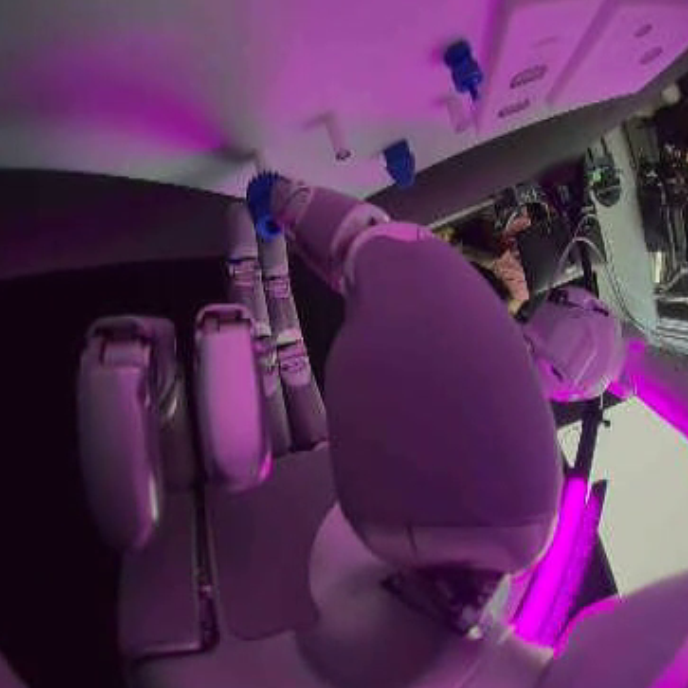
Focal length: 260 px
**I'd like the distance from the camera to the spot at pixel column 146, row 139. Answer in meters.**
About 0.069 m.

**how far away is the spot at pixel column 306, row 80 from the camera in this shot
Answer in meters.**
About 0.079 m.

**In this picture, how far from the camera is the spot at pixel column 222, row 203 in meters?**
About 0.155 m.

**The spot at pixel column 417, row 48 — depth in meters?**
About 0.075 m.

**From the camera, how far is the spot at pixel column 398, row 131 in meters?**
About 0.143 m.

